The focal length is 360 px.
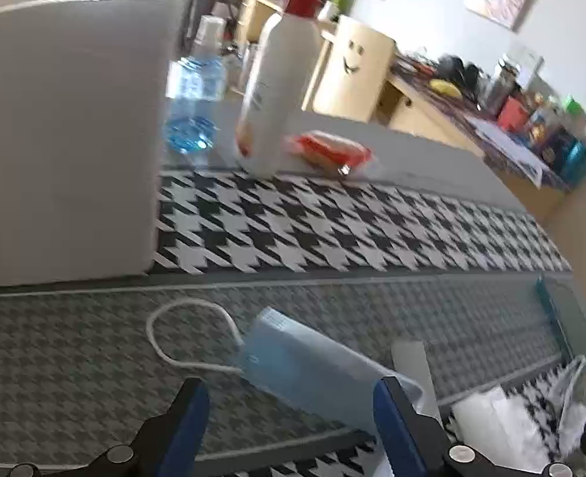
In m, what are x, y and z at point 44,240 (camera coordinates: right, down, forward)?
(-0.136, -0.004, 0.162)

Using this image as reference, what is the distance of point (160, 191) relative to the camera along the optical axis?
27.9cm

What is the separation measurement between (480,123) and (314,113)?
65.6cm

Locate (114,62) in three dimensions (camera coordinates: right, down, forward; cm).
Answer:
(-6.9, -7.2, 11.6)

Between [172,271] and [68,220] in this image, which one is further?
[172,271]

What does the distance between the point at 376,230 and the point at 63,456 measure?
298 mm

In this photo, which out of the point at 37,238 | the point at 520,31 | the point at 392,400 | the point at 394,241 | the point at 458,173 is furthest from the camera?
the point at 520,31

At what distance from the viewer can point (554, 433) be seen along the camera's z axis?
21.0cm

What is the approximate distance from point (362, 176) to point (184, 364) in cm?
28.4

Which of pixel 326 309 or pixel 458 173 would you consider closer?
pixel 326 309

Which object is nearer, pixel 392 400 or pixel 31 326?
pixel 392 400

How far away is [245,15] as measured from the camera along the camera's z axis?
2266mm

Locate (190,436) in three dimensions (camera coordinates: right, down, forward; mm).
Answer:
(-28, 53, 84)

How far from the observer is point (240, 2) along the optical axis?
2.461 meters

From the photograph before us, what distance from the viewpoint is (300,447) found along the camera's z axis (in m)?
0.163

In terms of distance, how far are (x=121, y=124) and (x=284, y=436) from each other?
0.171 m

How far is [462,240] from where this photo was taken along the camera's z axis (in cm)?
36.5

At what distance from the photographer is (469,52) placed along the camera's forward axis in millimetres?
1287

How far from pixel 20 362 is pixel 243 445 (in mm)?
133

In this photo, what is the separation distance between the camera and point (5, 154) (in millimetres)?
119

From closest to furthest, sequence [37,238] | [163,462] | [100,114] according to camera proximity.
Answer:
1. [163,462]
2. [100,114]
3. [37,238]

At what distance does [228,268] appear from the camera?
0.241 metres

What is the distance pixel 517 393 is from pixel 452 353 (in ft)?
0.248
